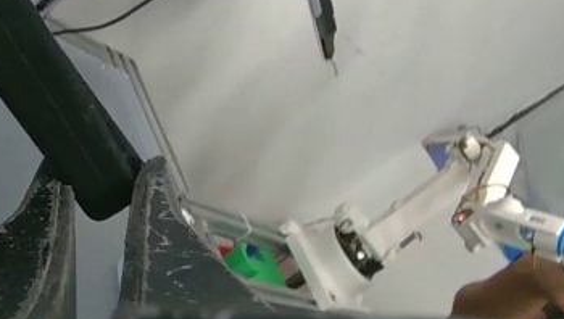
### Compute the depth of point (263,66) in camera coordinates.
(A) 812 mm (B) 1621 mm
(B) 1621 mm

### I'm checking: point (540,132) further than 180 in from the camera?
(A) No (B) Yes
(A) No

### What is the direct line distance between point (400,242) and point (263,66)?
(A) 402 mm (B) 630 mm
(B) 630 mm

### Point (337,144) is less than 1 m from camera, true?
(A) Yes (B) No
(B) No

